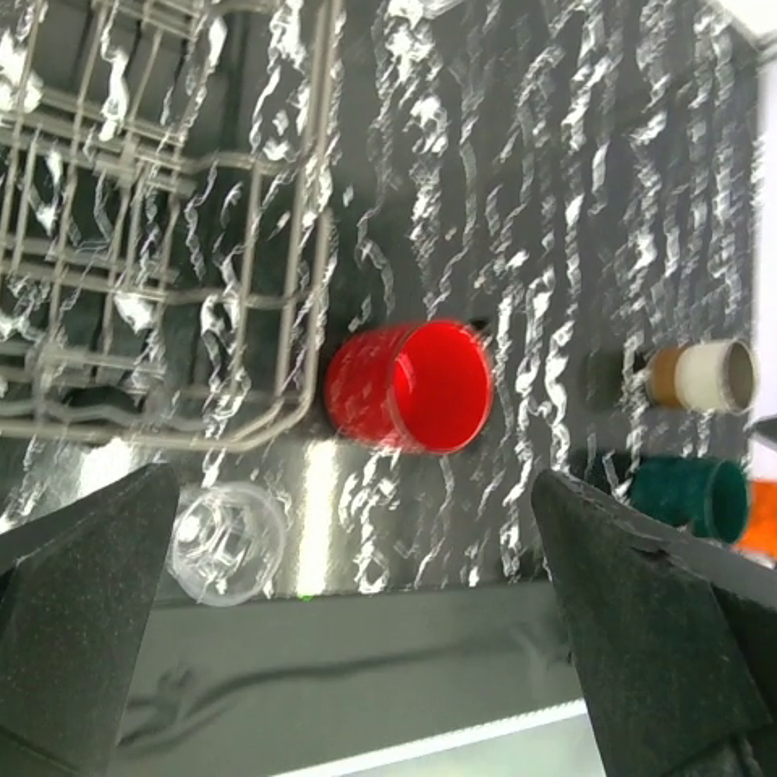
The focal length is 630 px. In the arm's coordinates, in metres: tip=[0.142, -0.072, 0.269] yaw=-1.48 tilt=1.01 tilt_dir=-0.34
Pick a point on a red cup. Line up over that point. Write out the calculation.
Red cup: at (410, 387)
Going straight down, the gripper lands at: (105, 428)
Error right in the picture ≈ 0.223 m
Error up in the picture ≈ 0.030 m
Picture right, in the arm's axes = (cos(yaw), sin(yaw)) = (cos(-1.48), sin(-1.48)) = (0.091, -0.996)
Picture up, in the arm's axes = (-sin(yaw), cos(yaw)) = (0.996, 0.091)
Move = error right × picture right + error up × picture up = 0.223 × (0.091, -0.996) + 0.030 × (0.996, 0.091) = (0.050, -0.219) m
New position = tip + move = (0.142, -0.072) + (0.050, -0.219) = (0.192, -0.291) m
Length of the move = √(0.050² + (-0.219)²) = 0.225 m
Lined up already (within 0.02 m)? 0.225 ≥ 0.02, so no
